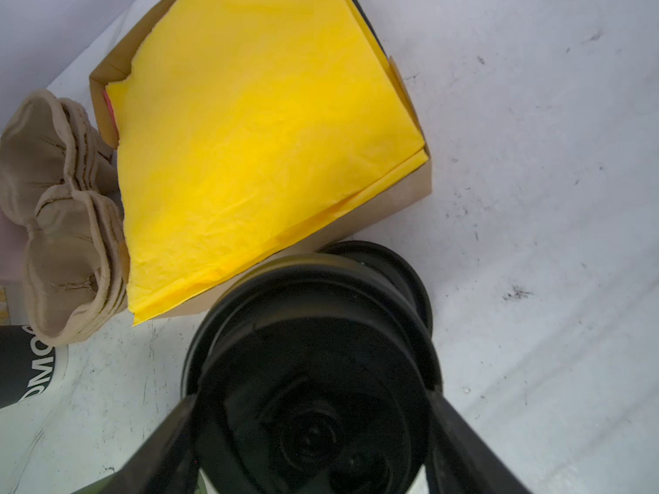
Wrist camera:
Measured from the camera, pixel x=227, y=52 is 19.3 cm away.
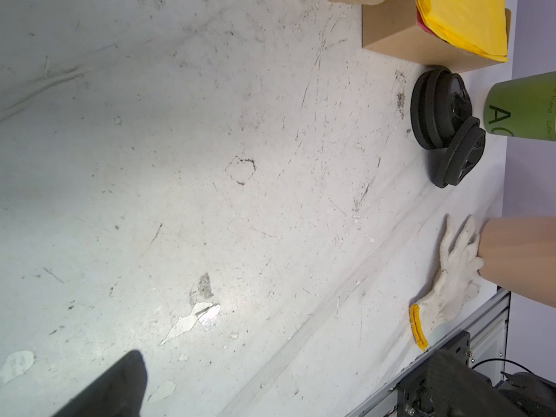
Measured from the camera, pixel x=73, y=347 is 17.1 cm away.
